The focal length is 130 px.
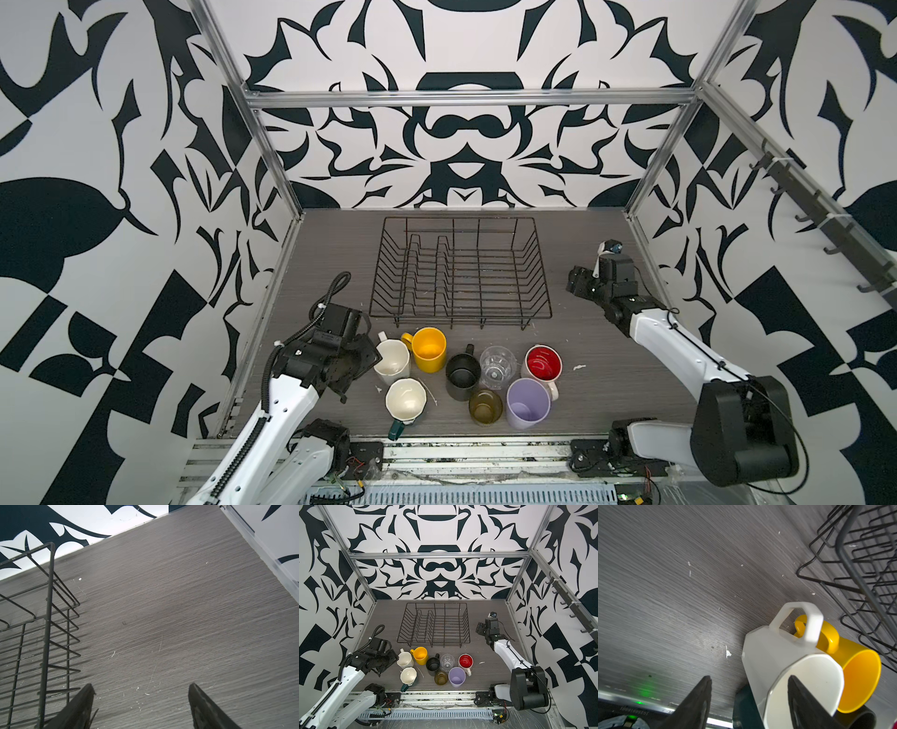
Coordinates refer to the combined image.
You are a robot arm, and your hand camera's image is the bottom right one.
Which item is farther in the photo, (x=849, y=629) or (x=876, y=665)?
(x=849, y=629)

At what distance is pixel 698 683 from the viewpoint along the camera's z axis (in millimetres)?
78

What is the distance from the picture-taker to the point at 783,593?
204 millimetres

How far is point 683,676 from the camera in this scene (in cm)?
18.7

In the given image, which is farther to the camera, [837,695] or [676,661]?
[676,661]

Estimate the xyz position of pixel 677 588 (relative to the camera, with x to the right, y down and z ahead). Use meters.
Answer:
(-0.089, -0.034, 0.158)

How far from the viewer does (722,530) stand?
15.6 centimetres

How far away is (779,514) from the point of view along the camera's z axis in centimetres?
17.2

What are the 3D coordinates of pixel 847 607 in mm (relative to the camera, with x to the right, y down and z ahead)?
(207, -19, 256)

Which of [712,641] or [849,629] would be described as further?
[849,629]

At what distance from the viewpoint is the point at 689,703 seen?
0.065 metres

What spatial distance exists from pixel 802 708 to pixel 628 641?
7.78 inches

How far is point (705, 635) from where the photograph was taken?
18.3 centimetres

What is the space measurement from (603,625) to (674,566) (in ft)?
0.333

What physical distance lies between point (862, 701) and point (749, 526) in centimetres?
26.5

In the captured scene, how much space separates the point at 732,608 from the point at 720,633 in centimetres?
4.0

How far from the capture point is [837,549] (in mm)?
82
